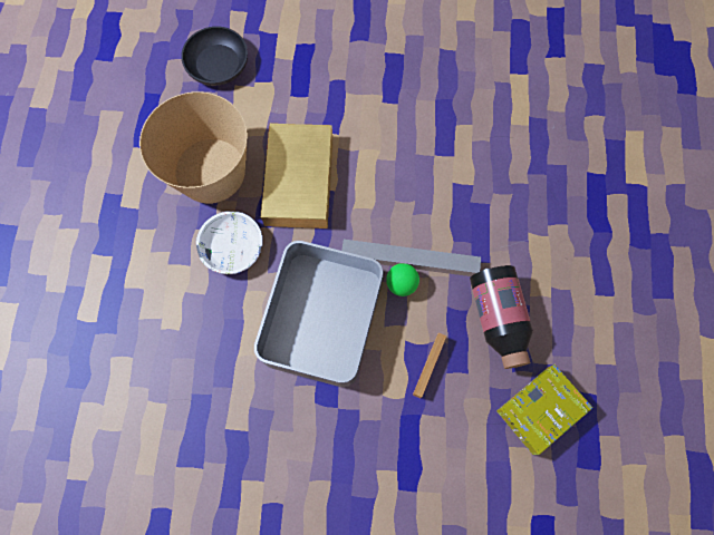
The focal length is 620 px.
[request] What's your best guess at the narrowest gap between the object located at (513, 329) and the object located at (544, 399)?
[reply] 18 mm.
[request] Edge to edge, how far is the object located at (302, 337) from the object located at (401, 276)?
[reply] 6 mm.
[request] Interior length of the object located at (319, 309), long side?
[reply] 143 mm.
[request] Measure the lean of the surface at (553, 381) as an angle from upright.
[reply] 90°.
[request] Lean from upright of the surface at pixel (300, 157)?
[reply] 90°.
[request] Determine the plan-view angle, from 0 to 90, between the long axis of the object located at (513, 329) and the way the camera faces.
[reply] 10°.
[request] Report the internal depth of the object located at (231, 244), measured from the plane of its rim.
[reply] 17 mm.
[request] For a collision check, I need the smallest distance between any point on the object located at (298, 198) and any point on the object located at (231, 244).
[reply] 8 mm.
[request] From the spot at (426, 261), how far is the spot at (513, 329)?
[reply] 134 mm.
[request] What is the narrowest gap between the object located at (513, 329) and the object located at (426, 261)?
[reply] 5 mm.
